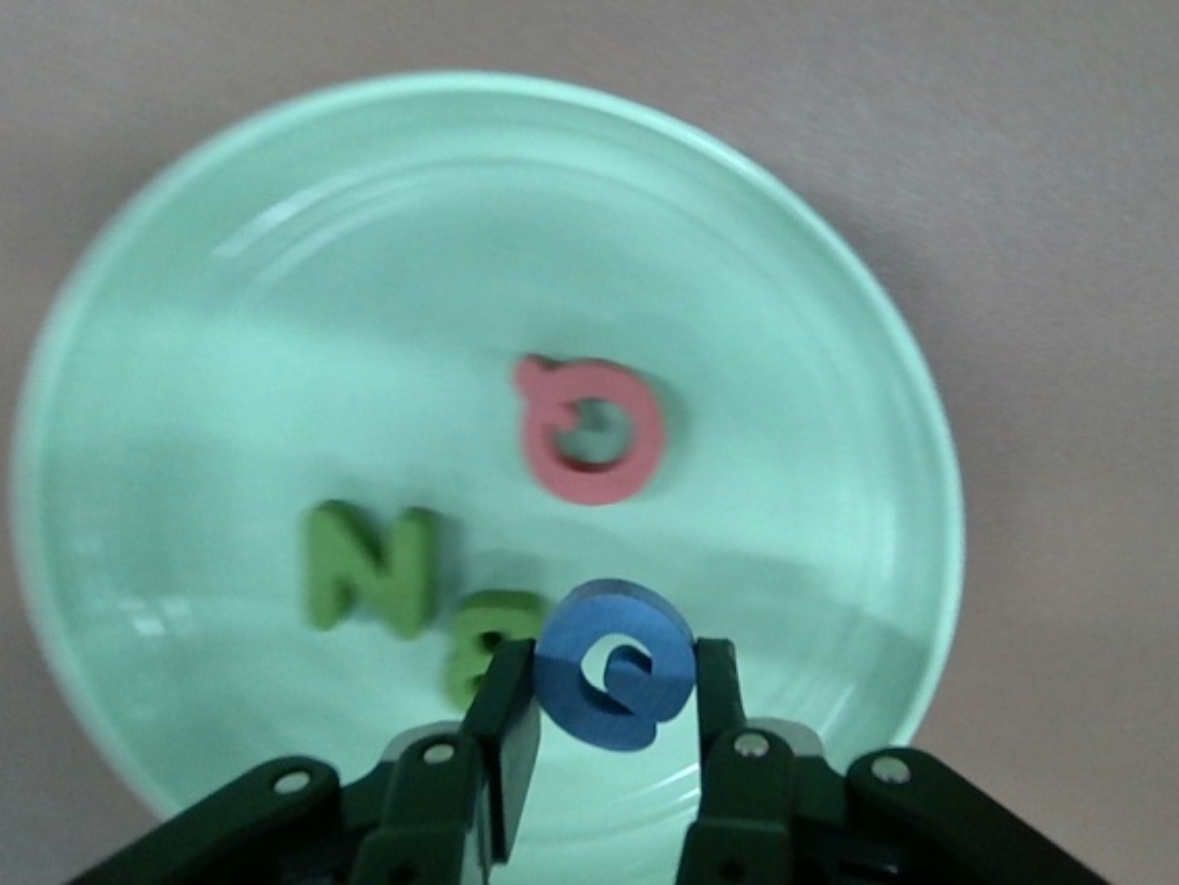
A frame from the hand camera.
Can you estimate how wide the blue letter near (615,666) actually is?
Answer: 2.9 centimetres.
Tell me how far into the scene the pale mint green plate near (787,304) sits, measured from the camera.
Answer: 17.1 centimetres.
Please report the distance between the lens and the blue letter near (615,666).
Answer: 14.9 centimetres.
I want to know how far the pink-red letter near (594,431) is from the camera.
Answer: 18.3 centimetres.
